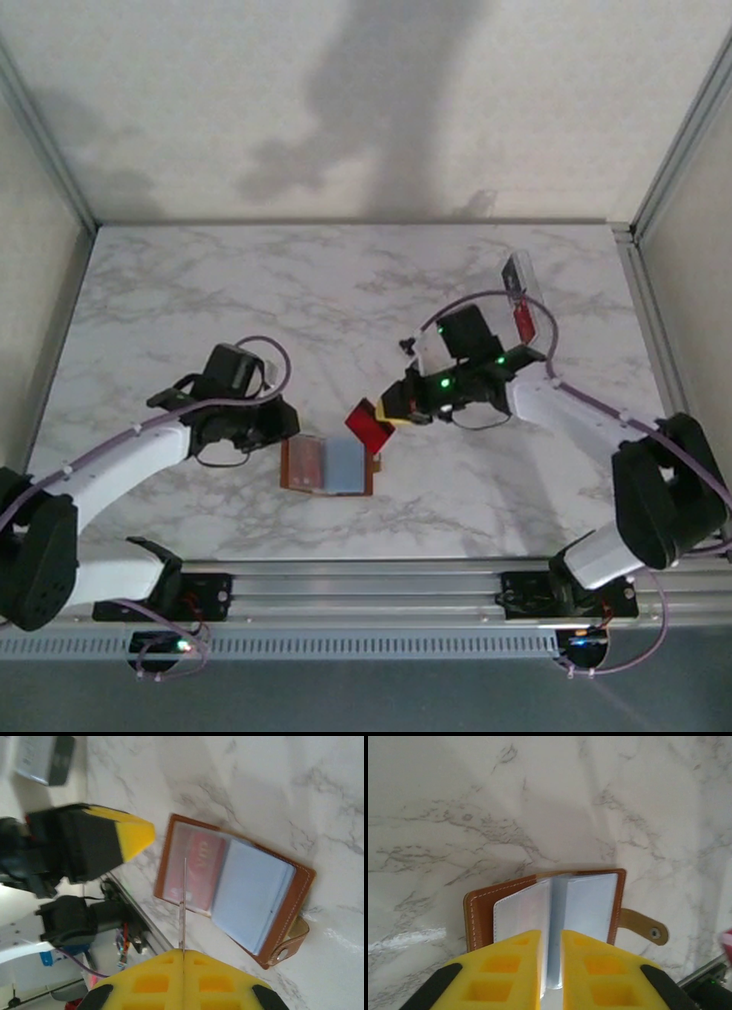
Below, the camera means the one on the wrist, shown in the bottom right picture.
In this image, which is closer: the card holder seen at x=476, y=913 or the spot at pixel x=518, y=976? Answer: The spot at pixel x=518, y=976.
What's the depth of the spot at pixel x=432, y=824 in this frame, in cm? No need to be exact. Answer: Roughly 12 centimeters.
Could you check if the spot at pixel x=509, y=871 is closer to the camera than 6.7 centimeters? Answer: No.
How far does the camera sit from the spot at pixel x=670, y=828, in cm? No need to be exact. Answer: Roughly 24 centimeters.
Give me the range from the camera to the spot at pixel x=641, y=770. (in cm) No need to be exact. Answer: Roughly 20 centimeters.
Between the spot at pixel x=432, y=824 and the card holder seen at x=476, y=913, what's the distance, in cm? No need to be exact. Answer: Roughly 5 centimeters.
